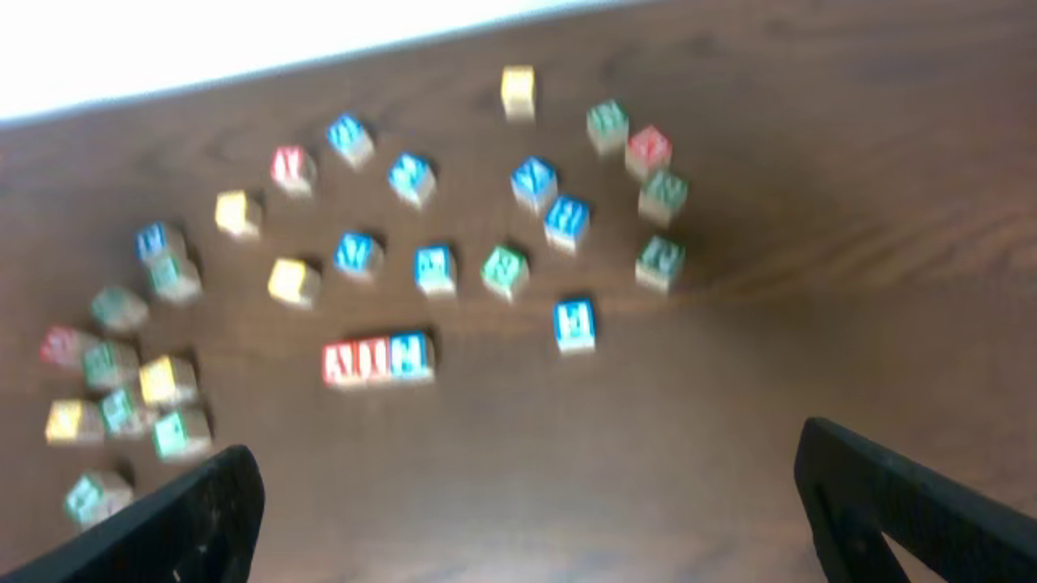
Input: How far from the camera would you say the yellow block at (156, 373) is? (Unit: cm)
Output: About 46.8 cm.
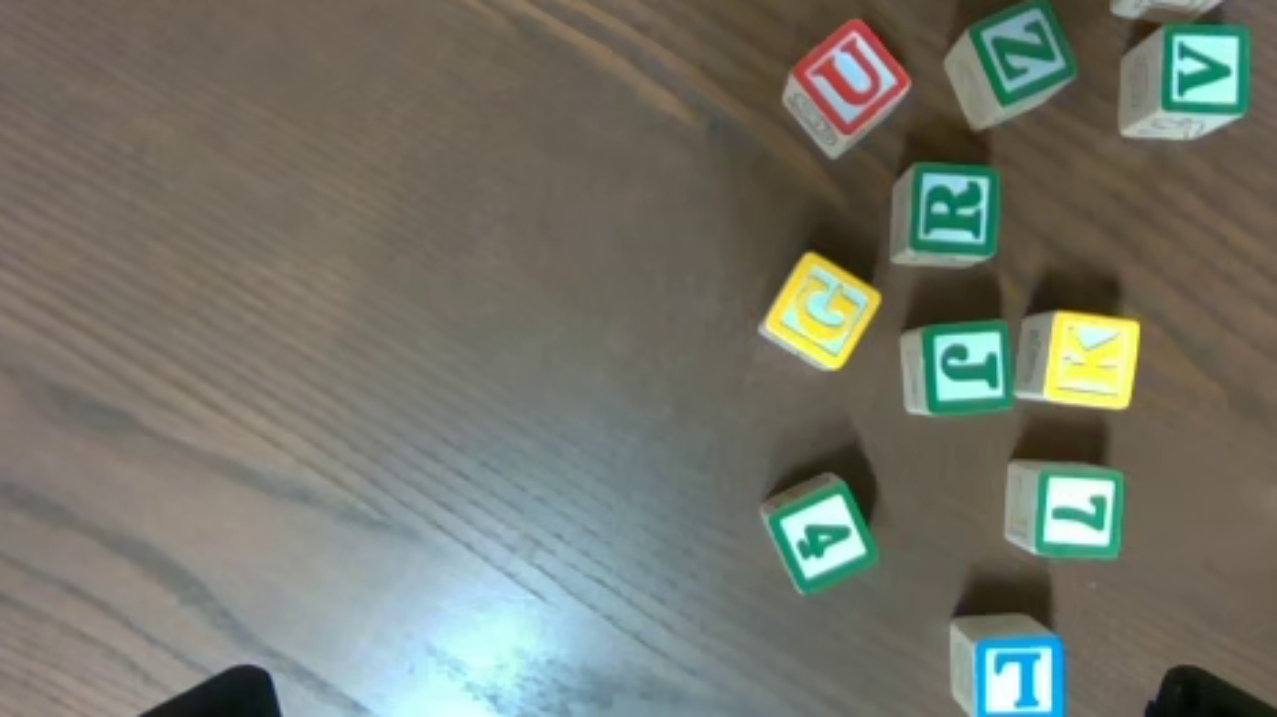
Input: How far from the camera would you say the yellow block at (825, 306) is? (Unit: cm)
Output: About 29.9 cm.
